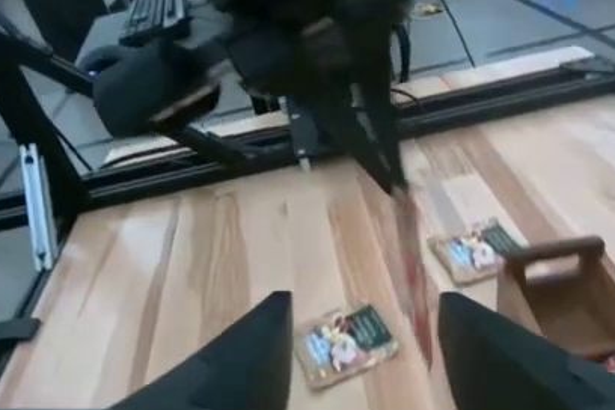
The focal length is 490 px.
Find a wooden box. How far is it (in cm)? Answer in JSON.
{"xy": [578, 305], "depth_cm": 36.9}
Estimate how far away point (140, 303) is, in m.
0.48
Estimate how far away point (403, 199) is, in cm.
21.3
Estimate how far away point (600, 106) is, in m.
0.61
